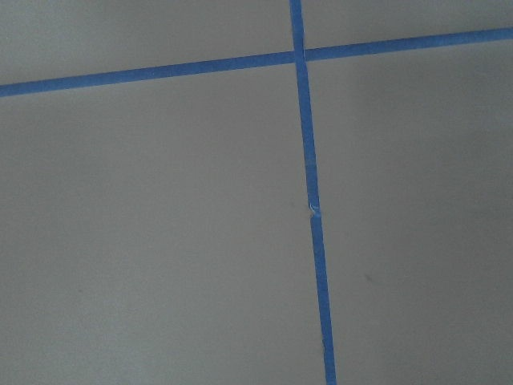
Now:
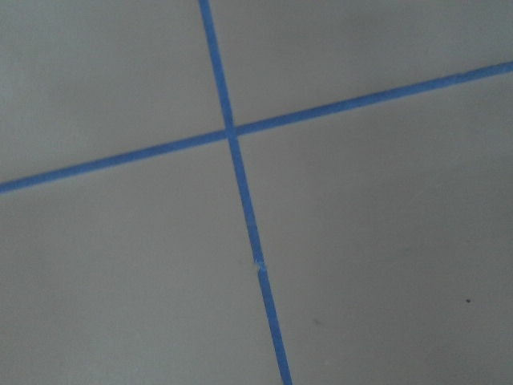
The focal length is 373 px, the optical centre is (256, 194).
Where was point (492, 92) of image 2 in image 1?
out of view
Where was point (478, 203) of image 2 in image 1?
out of view
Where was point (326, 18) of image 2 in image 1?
out of view
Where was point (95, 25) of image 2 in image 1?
out of view
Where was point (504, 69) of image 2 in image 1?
out of view
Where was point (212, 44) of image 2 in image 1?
out of view
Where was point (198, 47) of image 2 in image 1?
out of view
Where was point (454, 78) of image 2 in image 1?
out of view
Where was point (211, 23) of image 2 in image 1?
out of view
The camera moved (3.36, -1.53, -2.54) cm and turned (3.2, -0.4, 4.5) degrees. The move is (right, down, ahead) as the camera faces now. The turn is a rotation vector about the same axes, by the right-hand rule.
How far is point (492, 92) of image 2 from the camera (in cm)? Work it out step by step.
Match in image 1: out of view, so can't triangulate
Estimated depth ≈ 35.0 cm
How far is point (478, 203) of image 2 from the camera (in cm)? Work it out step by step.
Match in image 1: out of view, so can't triangulate
Estimated depth ≈ 35.5 cm
